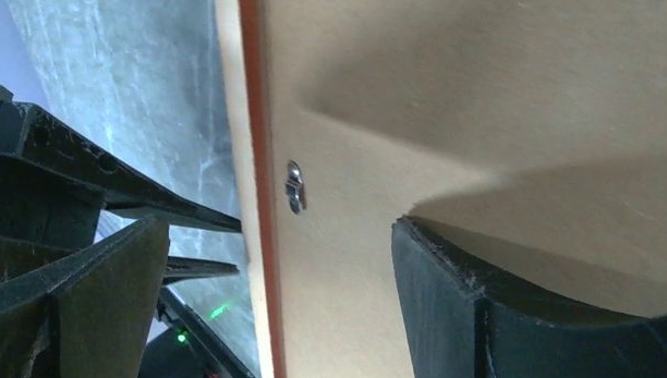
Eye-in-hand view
Point <471, 340> lies at roughly 8 centimeters from the camera.
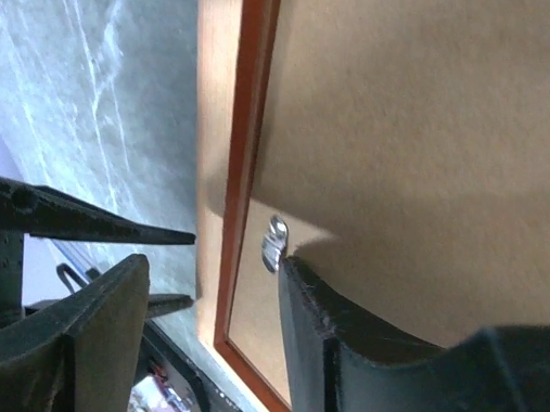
Point <512, 193> lies at roughly 9 centimeters from the camera.
